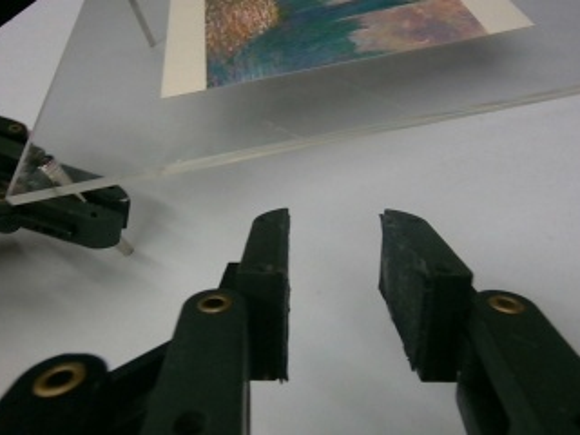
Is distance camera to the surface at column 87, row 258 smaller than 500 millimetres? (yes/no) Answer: yes
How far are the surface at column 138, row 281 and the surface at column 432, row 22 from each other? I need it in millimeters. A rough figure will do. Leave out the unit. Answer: 236
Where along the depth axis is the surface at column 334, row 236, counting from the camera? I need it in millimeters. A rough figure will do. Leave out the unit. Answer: 184
